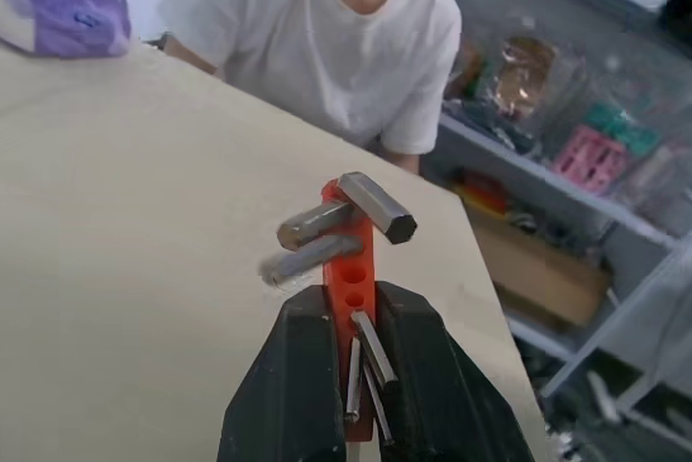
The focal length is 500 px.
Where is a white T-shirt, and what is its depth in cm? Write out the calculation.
Position in the image: (265, 15)
Endpoints: (195, 53), (456, 53)
Apparent size = 456 − 195 = 261 px
Real size ≈ 42.3 cm
Depth = focal length × real size ÷ apparent size = 500 × 42.3 ÷ 261 = 81.0 cm
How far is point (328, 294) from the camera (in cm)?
9.1
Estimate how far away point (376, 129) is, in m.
0.866
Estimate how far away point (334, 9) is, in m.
0.754
